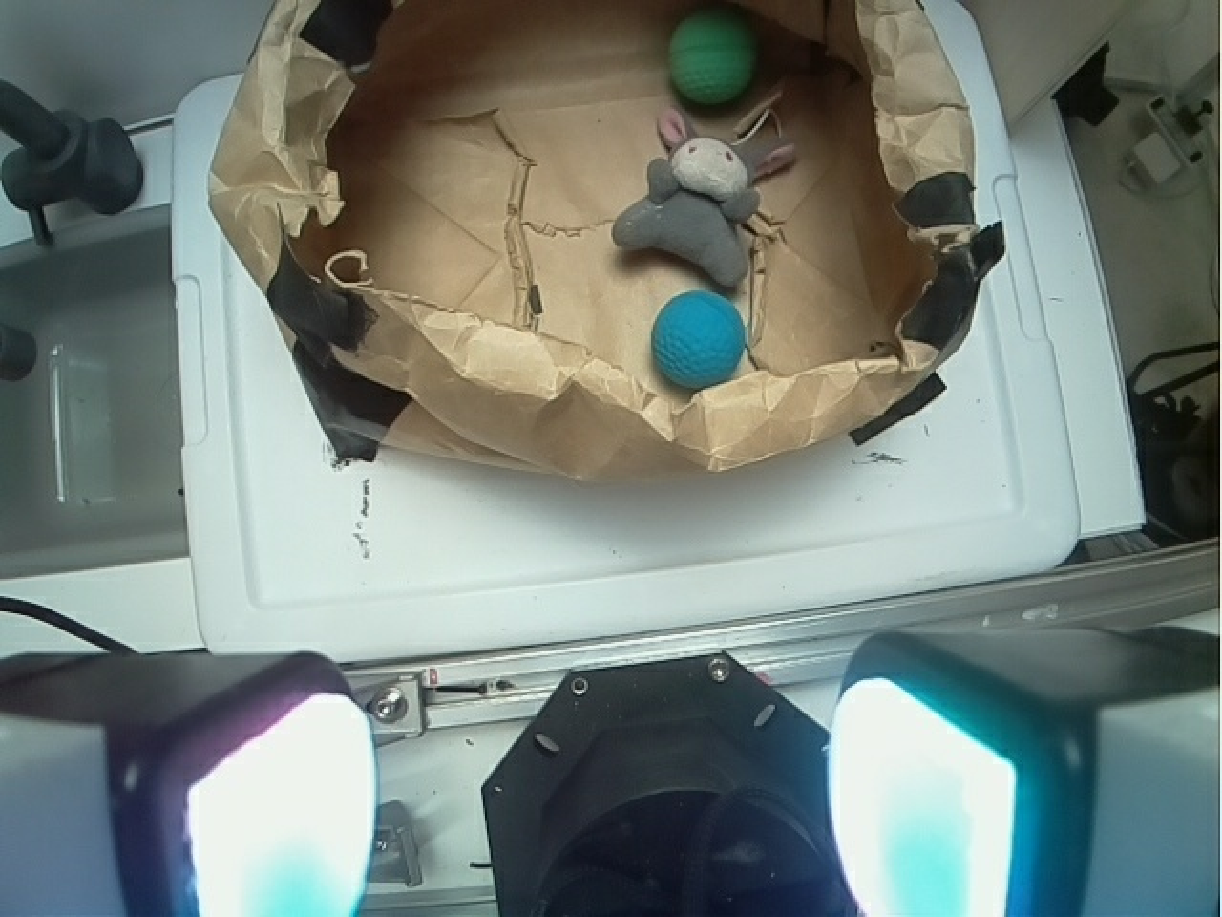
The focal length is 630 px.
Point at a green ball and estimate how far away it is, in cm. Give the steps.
Position in the image: (713, 58)
Endpoints: (669, 59), (757, 59)
Size in the image = 757 - 669 = 88 px
Actual size ≈ 4.1 cm
Depth = focal length * actual size / size in the image = 630 * 4.1 / 88 = 29.4 cm
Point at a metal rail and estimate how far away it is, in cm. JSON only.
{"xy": [764, 648], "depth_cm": 27.9}
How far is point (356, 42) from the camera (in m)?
0.212
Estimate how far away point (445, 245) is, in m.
0.300
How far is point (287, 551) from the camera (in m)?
0.293
